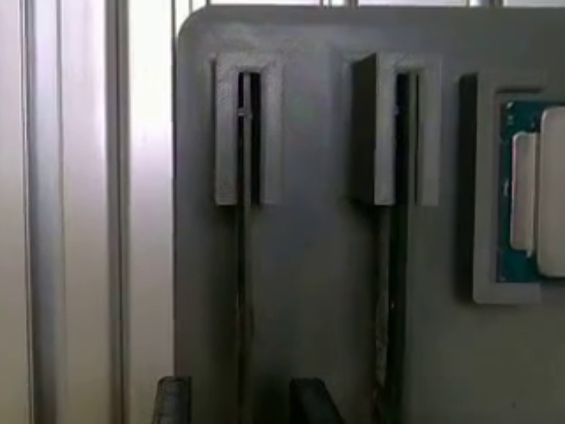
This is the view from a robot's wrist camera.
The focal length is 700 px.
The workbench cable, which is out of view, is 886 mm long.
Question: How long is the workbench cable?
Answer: 886 mm

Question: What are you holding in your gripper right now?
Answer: Nothing

Question: Depth of the flat grey holder tray @ (322, 234) from the viewer? Round it. Tell me briefly.
Answer: That's 18 cm.

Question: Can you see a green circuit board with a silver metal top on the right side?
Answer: Yes, part of one is visible on the right side.

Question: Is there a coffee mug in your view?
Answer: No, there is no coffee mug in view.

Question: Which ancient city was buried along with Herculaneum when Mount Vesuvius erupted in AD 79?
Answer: Pompeii was buried by the eruption of Mount Vesuvius.

